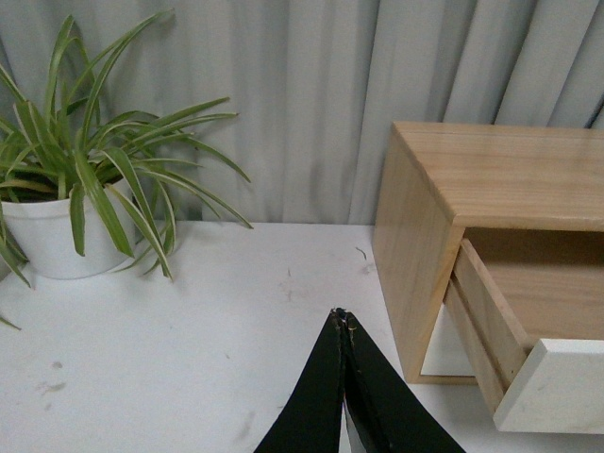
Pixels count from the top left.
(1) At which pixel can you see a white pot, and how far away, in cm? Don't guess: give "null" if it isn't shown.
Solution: 57,237, 46.1 centimeters
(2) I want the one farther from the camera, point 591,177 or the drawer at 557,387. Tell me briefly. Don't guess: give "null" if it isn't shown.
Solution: Comparing point 591,177 with the drawer at 557,387, the object at greater depth is point 591,177.
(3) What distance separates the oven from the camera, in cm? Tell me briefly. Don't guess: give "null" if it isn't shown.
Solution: null
